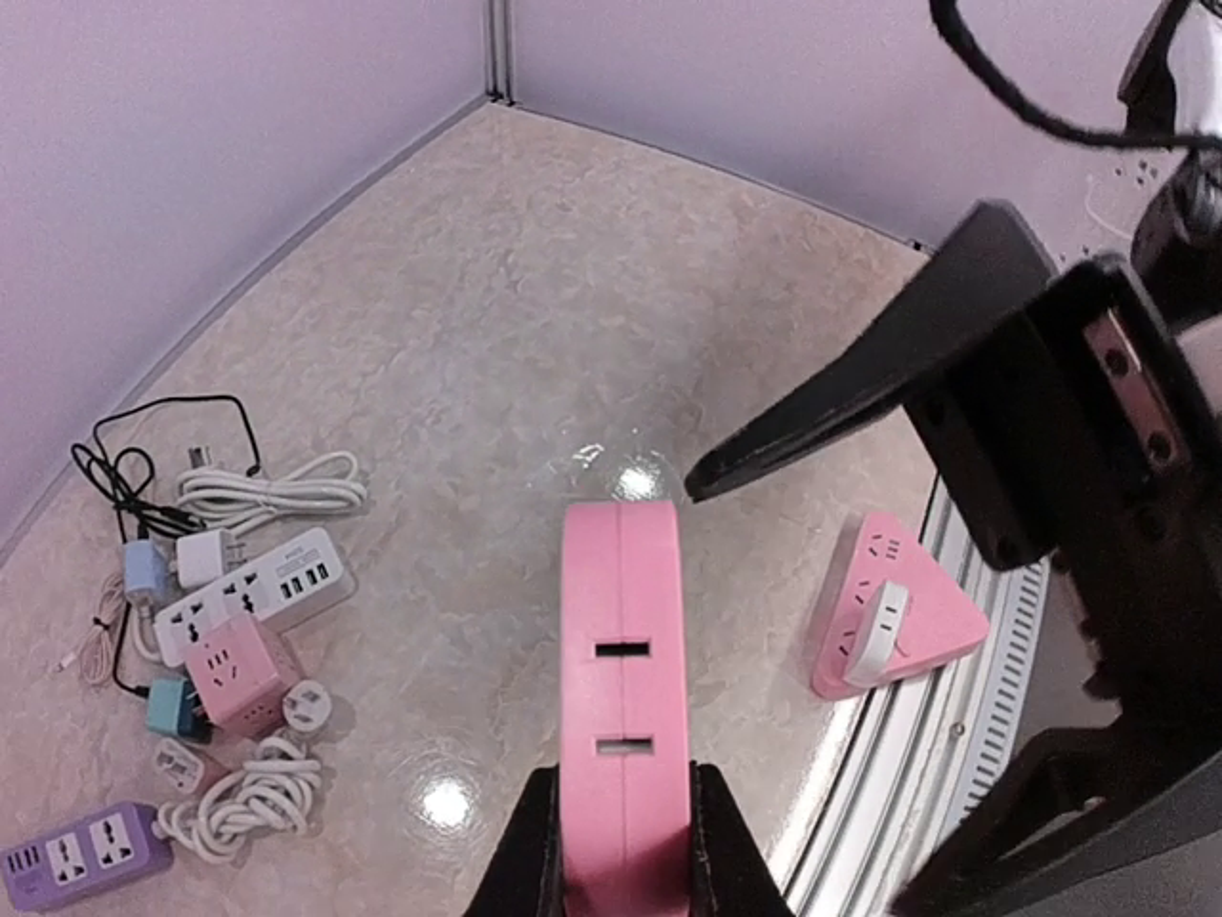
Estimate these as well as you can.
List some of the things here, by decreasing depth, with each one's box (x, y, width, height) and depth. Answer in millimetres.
1. black cable: [71, 394, 191, 305], 494 mm
2. coiled white cable: [176, 451, 193, 84], 486 mm
3. white power adapter: [176, 529, 68, 61], 445 mm
4. white power strip: [153, 527, 202, 142], 445 mm
5. pink triangular block: [811, 512, 178, 187], 430 mm
6. coiled white cable: [57, 573, 69, 113], 414 mm
7. white power adapter: [283, 680, 51, 57], 386 mm
8. teal cube: [145, 678, 67, 65], 384 mm
9. white power adapter: [844, 581, 67, 107], 377 mm
10. pink cube: [185, 617, 117, 122], 375 mm
11. coiled white cable: [155, 736, 168, 128], 361 mm
12. white power adapter: [153, 737, 74, 58], 350 mm

